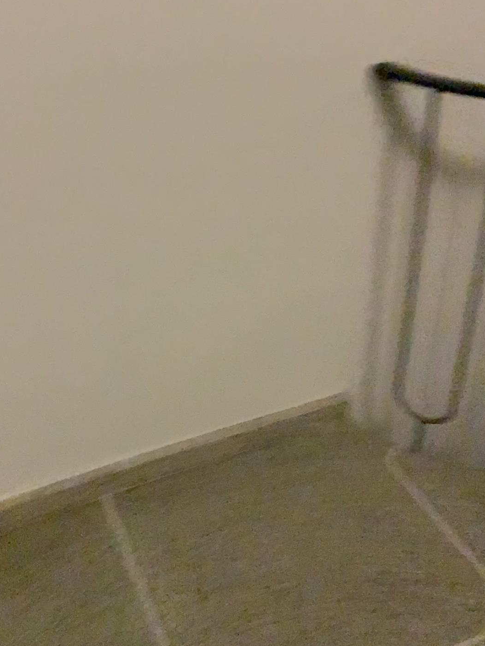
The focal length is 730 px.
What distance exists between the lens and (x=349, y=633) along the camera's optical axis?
4.76 feet

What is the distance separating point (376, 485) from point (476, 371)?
613 millimetres

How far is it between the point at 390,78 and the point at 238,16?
382 mm

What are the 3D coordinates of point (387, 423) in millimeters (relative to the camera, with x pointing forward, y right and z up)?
(2058, 402, -281)

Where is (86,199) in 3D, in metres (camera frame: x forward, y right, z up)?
(1.42, -0.30, 0.24)

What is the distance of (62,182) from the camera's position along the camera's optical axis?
1.38 metres

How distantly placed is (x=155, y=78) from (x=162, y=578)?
1.03 meters

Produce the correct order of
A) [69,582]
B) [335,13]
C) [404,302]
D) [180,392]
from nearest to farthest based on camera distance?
[335,13]
[69,582]
[180,392]
[404,302]

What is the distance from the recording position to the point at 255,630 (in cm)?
146

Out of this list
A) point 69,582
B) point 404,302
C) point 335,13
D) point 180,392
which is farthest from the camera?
point 404,302

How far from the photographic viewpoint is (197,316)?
167 cm

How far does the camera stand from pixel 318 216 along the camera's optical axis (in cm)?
167

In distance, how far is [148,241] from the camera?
1524 millimetres

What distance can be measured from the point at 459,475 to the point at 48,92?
1289mm

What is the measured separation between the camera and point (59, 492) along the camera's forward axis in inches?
68.7

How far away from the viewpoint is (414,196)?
1.77 meters

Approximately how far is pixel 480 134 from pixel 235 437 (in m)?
0.96

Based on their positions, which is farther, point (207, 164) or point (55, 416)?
point (55, 416)

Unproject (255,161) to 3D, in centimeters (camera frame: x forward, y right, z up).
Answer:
(153, 3, 34)

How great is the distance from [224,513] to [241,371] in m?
0.34

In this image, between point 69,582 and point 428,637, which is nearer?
point 428,637

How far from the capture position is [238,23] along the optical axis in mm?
1368

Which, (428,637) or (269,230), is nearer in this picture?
(428,637)
